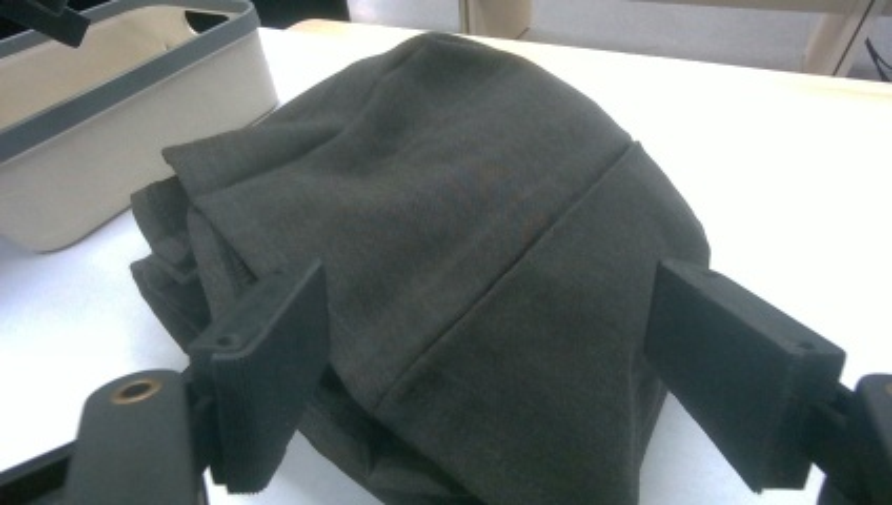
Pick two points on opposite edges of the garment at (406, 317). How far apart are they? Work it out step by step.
Real span ≈ 17.8 cm
Edges: (309, 440), (581, 98)
Span in pixels = √((581 − 309)² + (440 − 98)²) = 437 px
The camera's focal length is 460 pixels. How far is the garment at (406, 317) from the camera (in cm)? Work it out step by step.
Distance = focal length × real span ÷ span in pixels = 460 × 17.8 ÷ 437 = 18.7 cm
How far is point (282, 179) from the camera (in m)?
0.186
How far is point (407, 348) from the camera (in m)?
0.138
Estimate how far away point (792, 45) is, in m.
1.917
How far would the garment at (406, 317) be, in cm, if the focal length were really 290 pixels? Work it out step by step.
Distance = focal length × real span ÷ span in pixels = 290 × 17.8 ÷ 437 = 11.8 cm
